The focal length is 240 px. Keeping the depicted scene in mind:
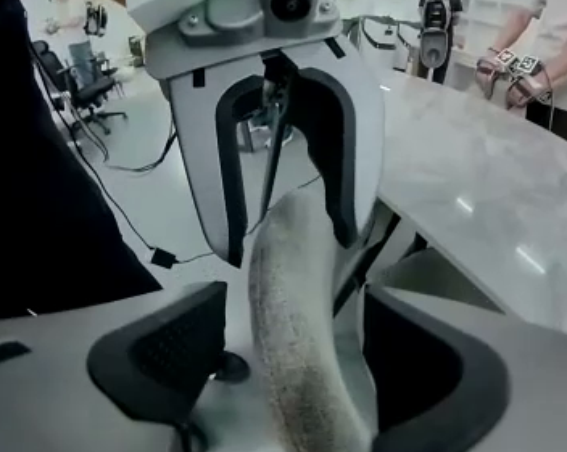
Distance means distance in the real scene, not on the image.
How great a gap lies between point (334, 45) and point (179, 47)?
0.289 ft

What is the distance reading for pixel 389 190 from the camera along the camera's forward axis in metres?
0.282

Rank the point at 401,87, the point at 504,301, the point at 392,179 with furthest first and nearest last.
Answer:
the point at 401,87 → the point at 392,179 → the point at 504,301

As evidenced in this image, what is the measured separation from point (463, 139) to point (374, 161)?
16.76 inches

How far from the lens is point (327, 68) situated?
111mm

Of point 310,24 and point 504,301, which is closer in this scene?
point 310,24

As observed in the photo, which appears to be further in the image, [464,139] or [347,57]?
[464,139]

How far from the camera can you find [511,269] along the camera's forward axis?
0.194 meters

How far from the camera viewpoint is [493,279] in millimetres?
190

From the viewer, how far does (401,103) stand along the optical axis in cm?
52.7

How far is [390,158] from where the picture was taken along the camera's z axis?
0.336m

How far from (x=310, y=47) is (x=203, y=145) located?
80 mm

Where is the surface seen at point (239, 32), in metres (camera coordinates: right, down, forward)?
(-0.025, -0.100, 0.102)

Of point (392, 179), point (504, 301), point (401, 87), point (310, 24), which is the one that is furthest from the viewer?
point (401, 87)

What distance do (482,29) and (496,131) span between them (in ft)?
12.066

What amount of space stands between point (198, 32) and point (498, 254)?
1.065 ft

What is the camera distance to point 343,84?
0.367 ft

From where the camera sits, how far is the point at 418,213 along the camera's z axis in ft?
0.822

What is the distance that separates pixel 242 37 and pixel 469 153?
0.433 metres

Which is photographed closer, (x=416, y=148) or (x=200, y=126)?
(x=200, y=126)

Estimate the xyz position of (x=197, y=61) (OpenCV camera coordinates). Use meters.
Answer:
(-0.048, -0.086, 0.107)

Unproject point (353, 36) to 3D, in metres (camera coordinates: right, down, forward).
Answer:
(1.078, -2.867, 2.894)

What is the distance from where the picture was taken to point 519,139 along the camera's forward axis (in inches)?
15.90
